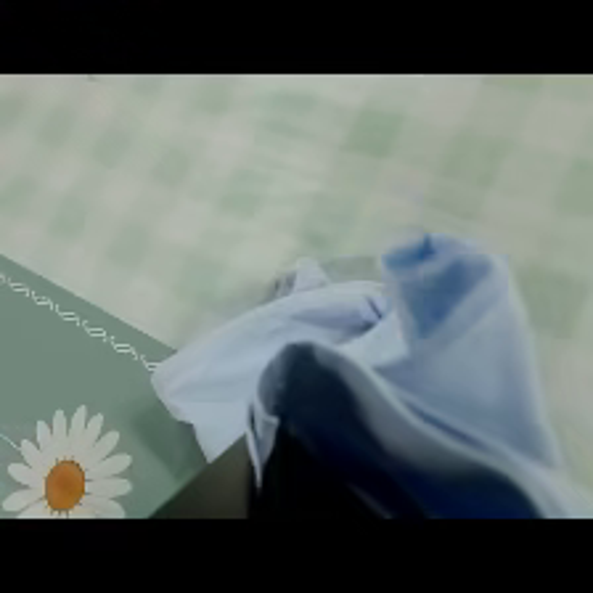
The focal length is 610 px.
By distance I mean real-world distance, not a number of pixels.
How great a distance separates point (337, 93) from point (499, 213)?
0.556 ft

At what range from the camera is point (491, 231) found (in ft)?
1.289

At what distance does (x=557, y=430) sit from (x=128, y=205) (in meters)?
0.377

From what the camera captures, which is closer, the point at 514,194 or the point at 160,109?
the point at 514,194

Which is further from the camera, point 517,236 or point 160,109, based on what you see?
point 160,109

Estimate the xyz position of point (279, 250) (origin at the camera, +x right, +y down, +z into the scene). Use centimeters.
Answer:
(1.7, -6.0, 45.3)

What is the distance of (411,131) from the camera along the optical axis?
1.454 feet

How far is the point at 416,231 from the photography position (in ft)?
1.353

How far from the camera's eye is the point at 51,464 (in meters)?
0.471

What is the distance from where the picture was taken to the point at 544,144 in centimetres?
39.9

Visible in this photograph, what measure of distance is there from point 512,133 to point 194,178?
24.5 centimetres

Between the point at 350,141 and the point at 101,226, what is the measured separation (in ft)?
0.745

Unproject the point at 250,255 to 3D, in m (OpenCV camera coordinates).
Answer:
(-0.005, -0.057, 0.462)

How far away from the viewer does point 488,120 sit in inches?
16.57

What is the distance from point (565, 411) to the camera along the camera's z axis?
0.341m

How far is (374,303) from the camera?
1.284 ft

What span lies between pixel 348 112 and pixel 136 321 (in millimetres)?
233

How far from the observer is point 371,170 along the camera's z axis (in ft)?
1.461

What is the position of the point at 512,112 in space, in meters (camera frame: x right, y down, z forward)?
(0.174, -0.149, 0.415)

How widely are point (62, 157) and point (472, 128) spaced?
1.233ft
